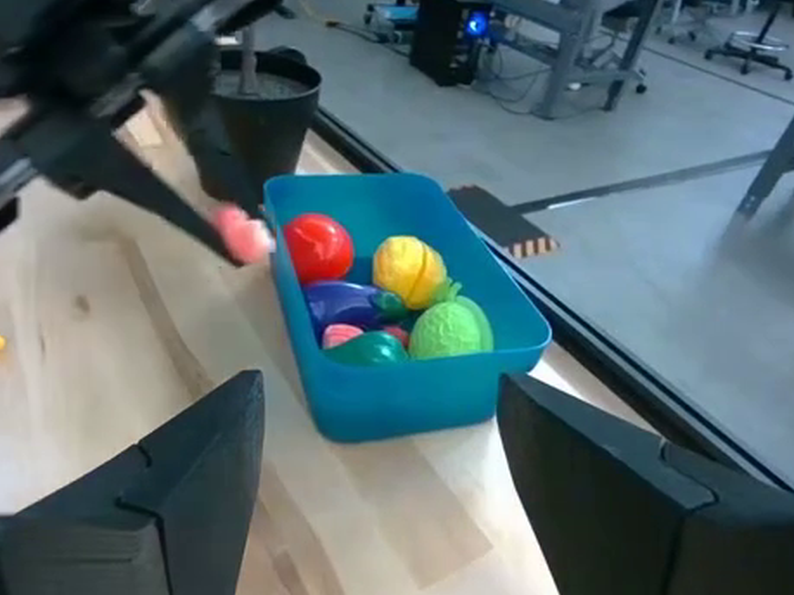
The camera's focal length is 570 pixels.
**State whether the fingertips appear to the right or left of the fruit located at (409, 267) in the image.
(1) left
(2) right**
(1) left

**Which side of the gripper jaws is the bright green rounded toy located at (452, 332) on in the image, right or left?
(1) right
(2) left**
(1) right

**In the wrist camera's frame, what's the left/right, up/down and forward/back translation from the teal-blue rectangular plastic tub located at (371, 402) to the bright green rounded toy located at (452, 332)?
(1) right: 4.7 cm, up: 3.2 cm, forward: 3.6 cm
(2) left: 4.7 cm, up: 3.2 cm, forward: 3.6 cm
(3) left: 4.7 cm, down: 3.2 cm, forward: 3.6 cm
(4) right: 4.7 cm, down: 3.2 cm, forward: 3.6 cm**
(1) right: 4.7 cm, up: 3.2 cm, forward: 3.6 cm

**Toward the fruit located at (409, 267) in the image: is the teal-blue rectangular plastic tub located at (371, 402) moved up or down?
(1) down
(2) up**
(2) up

